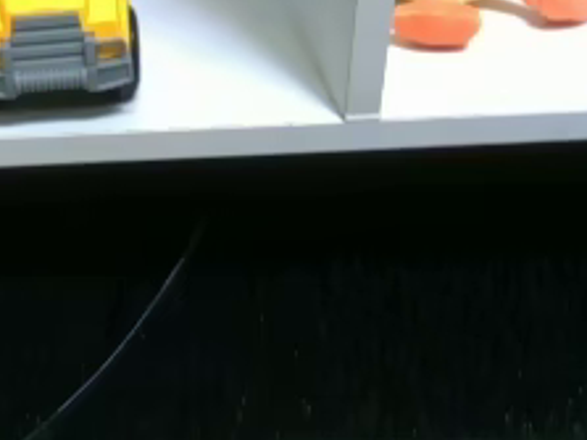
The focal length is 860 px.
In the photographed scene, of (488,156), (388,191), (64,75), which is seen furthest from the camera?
(488,156)

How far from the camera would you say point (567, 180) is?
0.46 m

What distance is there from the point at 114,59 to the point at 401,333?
0.528ft

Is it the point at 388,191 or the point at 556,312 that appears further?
the point at 388,191

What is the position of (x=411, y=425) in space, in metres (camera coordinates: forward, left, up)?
(0.312, -0.040, -0.072)

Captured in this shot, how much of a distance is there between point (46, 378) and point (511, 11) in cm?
24.6

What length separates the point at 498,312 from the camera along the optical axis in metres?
0.37

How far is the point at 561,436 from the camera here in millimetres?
314

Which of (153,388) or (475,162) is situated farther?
(475,162)

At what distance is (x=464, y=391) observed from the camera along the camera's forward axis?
329 mm

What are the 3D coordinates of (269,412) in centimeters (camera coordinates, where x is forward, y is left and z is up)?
(31.1, 0.9, -6.9)

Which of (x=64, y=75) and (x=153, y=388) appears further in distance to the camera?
(x=153, y=388)

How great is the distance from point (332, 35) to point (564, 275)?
160 mm

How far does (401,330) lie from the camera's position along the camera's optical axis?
356mm

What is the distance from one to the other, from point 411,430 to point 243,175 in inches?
7.23

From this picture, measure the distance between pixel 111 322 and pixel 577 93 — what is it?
0.635 feet

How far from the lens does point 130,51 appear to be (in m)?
0.28

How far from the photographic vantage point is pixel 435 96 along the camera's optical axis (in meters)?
0.32

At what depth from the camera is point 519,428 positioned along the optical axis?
1.036 feet

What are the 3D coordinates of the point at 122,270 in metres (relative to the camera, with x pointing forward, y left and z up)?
(0.376, 0.077, -0.022)

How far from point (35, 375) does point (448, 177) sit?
24.0 cm

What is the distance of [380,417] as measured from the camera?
1.029ft

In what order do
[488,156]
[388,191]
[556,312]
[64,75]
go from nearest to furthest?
1. [64,75]
2. [556,312]
3. [388,191]
4. [488,156]
